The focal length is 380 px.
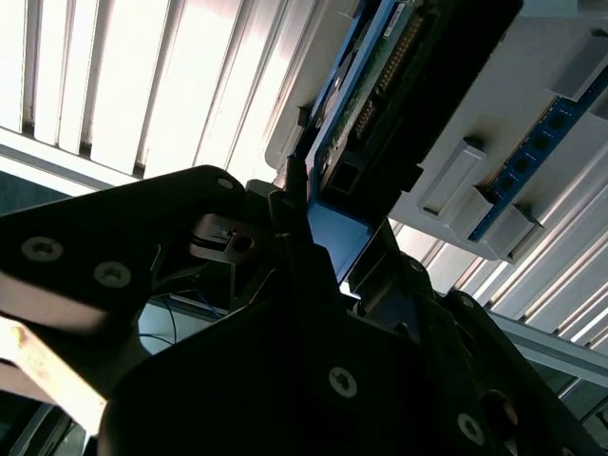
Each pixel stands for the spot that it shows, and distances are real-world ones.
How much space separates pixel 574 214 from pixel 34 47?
0.396 meters

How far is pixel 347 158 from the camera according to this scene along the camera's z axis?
0.349 feet

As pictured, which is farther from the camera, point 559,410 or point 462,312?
point 462,312

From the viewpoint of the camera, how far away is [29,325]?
0.212 ft

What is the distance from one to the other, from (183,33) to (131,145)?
87 millimetres

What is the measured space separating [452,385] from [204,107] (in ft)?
0.760

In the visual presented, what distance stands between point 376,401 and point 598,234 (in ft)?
1.052

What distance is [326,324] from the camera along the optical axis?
7.5 centimetres

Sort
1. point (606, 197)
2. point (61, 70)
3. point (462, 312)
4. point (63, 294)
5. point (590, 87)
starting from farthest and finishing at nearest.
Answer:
point (606, 197)
point (61, 70)
point (590, 87)
point (462, 312)
point (63, 294)

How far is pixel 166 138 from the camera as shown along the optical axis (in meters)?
0.264

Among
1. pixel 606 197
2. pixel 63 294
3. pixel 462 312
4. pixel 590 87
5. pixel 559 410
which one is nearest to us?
pixel 63 294

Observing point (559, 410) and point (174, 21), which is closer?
point (559, 410)

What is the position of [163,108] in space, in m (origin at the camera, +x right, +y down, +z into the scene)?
(-0.094, -0.080, 0.253)

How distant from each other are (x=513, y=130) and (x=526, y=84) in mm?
29

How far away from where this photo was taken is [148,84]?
0.803ft

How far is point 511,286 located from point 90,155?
14.06 inches

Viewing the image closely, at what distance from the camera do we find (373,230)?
0.114 m

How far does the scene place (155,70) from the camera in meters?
0.240

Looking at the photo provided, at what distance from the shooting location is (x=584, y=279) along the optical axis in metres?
0.320

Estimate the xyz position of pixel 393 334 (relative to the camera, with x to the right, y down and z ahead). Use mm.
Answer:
(21, 25, 85)

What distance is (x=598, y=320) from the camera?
1.129 ft

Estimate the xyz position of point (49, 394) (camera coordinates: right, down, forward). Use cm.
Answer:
(-4.6, 3.0, 6.7)

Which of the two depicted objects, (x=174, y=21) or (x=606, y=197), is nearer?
(x=174, y=21)
